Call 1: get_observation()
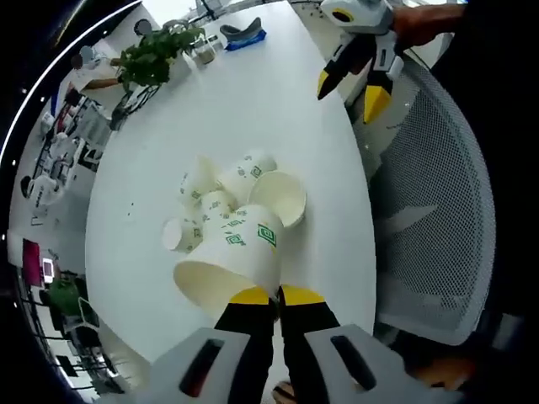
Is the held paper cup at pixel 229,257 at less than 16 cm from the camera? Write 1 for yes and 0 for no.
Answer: 1
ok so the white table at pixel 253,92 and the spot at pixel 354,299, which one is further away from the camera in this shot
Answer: The white table at pixel 253,92
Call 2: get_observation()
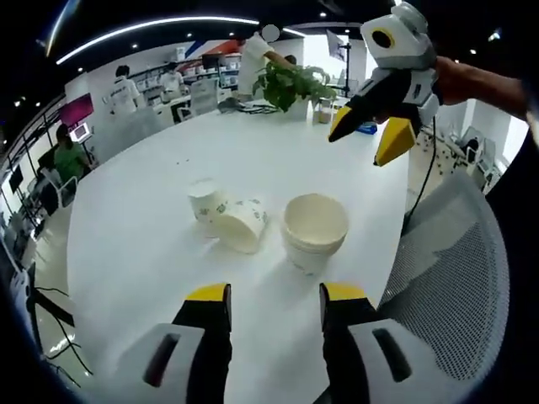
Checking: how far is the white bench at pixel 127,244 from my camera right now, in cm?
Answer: About 27.2 cm
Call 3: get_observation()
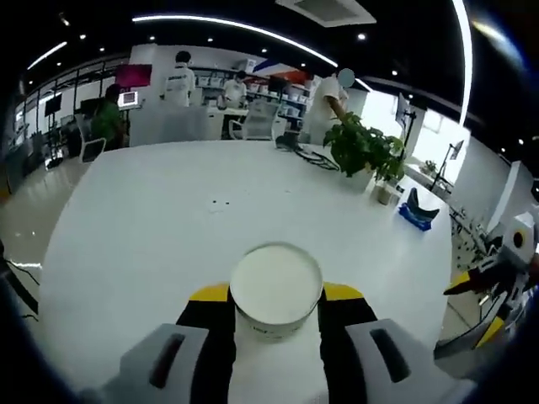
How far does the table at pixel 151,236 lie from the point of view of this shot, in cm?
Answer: About 29.2 cm
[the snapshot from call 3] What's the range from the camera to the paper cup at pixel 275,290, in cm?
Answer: About 8.5 cm
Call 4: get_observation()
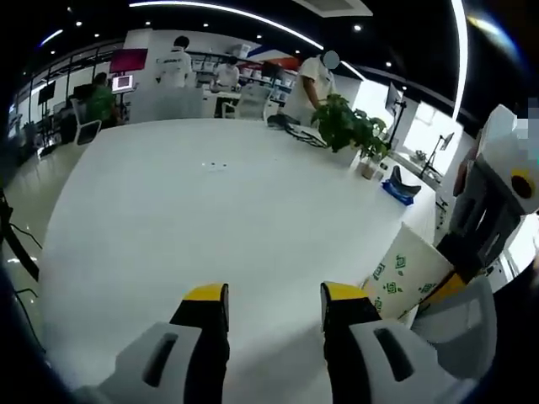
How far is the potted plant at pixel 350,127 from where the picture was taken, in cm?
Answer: About 63.2 cm
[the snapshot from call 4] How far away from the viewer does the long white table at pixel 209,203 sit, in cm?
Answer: About 35.3 cm
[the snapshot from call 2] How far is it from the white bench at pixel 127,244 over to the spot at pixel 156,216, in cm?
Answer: About 9.5 cm
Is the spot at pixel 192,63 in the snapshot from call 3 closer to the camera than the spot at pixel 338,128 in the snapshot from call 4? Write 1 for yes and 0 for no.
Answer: 0
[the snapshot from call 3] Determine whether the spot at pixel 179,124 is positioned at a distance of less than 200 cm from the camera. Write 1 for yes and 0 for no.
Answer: 1
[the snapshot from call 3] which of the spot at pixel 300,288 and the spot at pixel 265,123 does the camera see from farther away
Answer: The spot at pixel 265,123
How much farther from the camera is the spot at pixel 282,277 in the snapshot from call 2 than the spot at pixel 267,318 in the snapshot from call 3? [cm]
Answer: 16.7 cm
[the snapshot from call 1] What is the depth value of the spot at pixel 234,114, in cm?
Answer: About 38.8 cm
